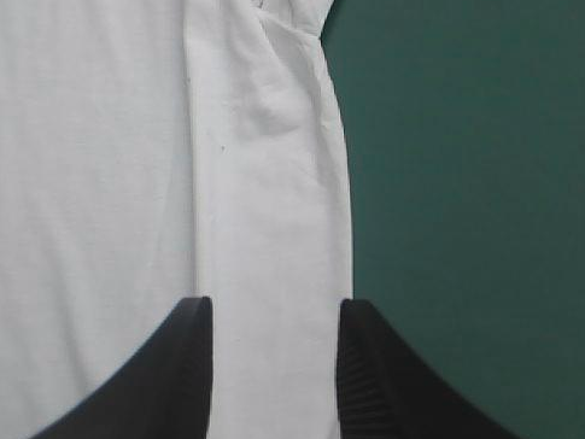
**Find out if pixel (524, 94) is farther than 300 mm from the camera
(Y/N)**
Y

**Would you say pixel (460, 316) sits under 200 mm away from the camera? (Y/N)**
N

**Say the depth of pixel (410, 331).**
~380 mm

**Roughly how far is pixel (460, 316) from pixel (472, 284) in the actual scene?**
~22 mm

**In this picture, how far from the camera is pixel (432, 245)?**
~391 mm

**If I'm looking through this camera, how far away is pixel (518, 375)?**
~370 mm

